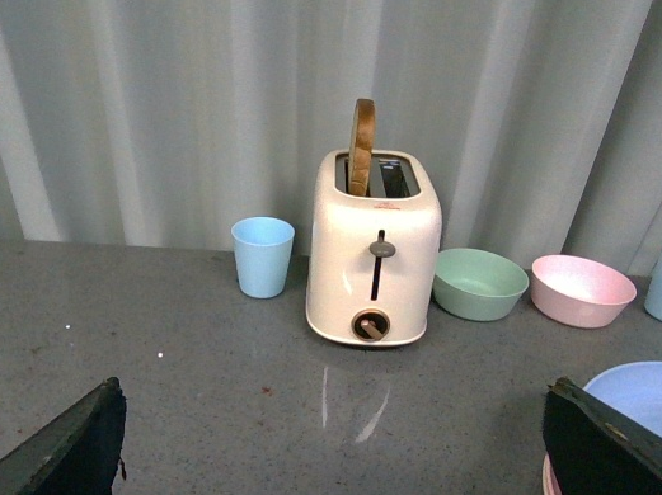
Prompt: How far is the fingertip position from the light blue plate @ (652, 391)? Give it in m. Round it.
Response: ~0.44 m.

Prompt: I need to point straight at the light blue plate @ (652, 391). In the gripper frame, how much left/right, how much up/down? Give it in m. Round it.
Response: Right: 0.30 m and down: 0.21 m.

